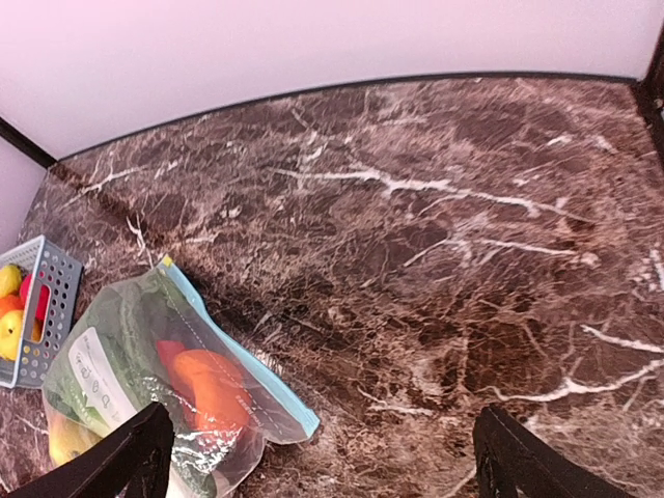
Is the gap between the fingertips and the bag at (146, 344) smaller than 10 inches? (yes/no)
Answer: yes
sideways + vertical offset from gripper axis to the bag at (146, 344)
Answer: 5.6 inches left; 3.6 inches down
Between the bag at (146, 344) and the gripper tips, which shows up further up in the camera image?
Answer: the bag at (146, 344)
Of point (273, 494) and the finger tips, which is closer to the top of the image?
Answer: the finger tips
